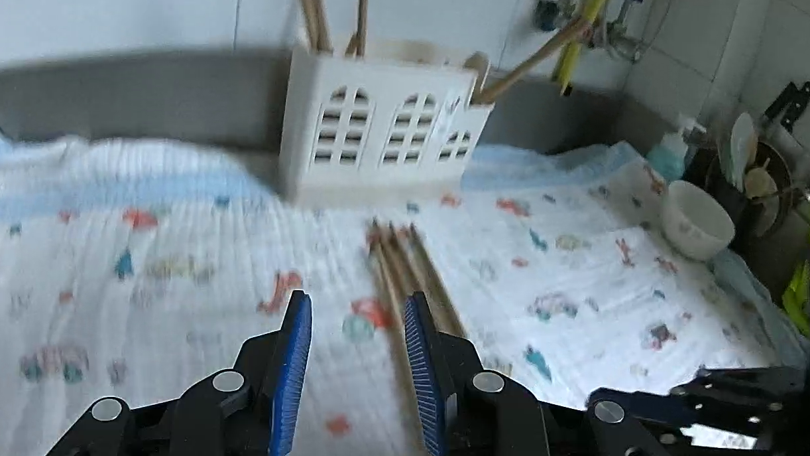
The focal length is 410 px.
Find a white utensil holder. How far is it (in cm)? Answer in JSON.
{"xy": [385, 125], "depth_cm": 33.4}
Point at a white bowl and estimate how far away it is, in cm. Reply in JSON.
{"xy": [694, 230], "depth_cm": 38.2}
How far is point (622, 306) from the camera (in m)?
0.325
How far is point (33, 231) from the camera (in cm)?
26.4
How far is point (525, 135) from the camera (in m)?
0.550
